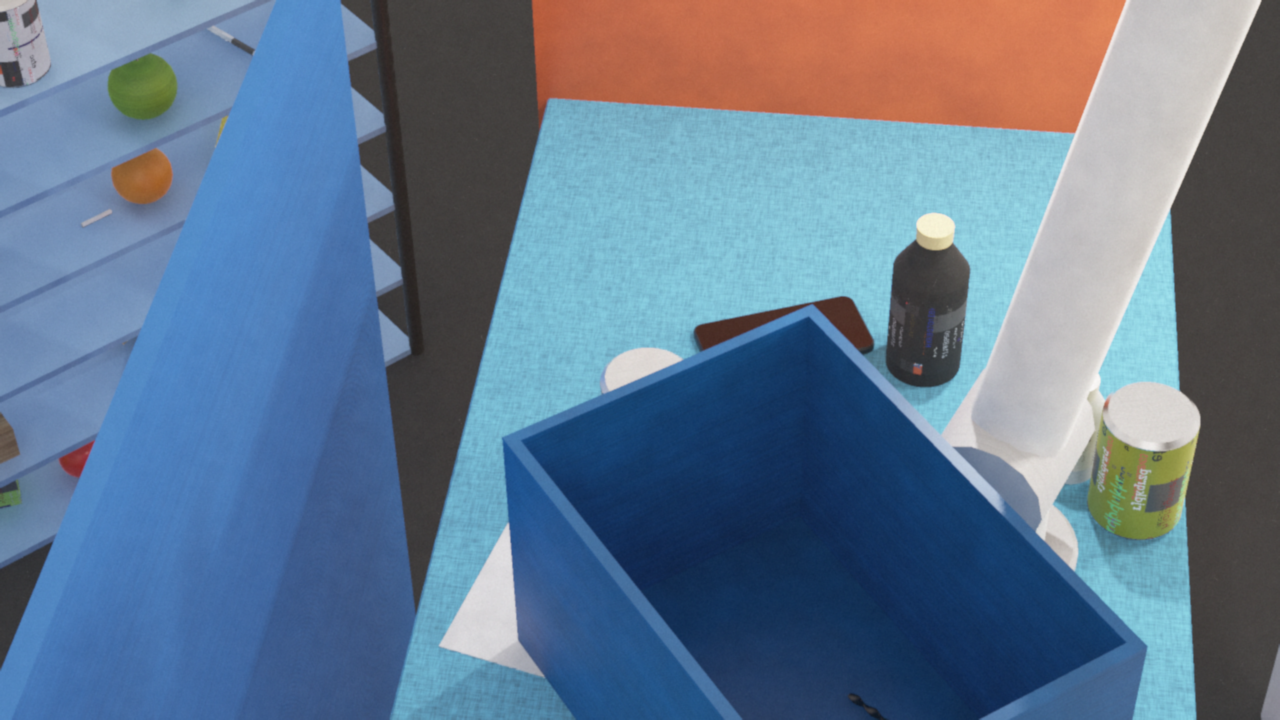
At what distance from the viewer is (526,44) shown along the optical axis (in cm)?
380.5

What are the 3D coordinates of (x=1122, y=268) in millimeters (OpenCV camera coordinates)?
(316, -60, 1553)

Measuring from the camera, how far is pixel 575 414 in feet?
5.452

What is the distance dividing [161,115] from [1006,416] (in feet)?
4.755

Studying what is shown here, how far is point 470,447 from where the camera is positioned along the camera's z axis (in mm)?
1948

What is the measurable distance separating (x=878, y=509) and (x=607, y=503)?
0.201 metres

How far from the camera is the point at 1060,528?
182.6cm

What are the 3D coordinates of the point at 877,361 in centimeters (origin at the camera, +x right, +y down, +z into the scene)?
(20.2, 0.1, 201.5)

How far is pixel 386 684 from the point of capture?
274.4cm

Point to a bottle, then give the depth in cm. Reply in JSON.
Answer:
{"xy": [928, 306], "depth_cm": 192.8}

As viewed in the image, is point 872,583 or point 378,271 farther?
point 378,271

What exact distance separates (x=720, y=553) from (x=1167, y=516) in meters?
0.350

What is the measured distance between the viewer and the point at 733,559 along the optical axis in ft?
6.070

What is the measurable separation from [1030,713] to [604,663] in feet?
1.024

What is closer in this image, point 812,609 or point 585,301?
point 812,609

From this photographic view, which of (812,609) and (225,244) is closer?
(812,609)

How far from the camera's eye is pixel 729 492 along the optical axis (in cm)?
181.2

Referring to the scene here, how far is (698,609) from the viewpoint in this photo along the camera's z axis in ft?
5.951
